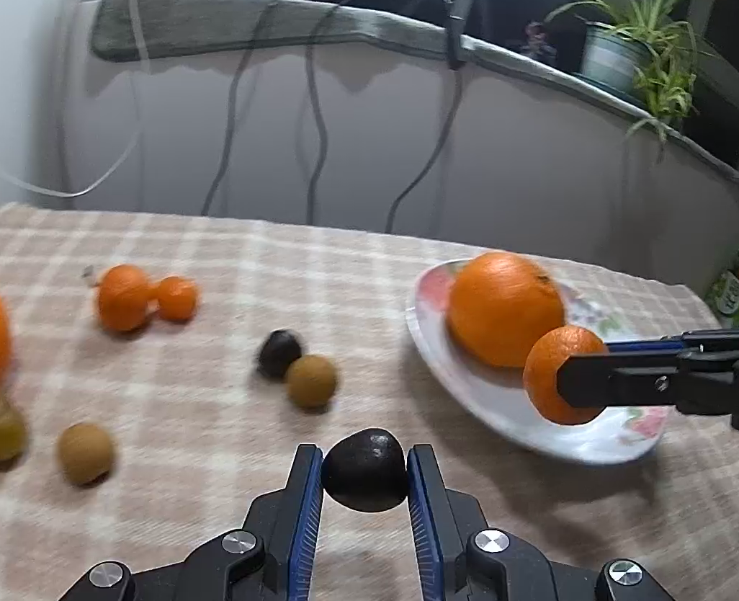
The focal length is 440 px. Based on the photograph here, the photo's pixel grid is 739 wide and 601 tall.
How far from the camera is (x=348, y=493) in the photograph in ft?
0.350

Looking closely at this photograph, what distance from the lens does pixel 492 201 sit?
0.586 metres

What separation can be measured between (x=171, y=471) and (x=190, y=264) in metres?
0.162

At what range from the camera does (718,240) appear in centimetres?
68.5

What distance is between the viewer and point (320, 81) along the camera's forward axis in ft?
1.510

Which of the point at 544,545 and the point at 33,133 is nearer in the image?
the point at 544,545

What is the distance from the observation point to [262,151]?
50.1 cm

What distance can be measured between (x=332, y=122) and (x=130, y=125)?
0.244m

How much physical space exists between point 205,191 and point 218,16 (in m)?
0.219

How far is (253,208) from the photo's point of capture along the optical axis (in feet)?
1.775

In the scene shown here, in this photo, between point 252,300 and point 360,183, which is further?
point 360,183

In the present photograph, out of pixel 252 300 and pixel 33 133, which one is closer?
pixel 252 300

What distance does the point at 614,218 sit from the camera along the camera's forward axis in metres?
0.629

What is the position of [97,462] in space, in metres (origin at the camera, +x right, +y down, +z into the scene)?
(-0.110, 0.062, 0.145)

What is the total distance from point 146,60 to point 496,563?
0.538 m

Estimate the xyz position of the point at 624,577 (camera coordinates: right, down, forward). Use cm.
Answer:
(4.7, 4.9, 5.9)

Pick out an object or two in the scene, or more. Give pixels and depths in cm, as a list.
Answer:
- dark fruit [364,468]: 10.6 cm

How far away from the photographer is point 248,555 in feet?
0.231
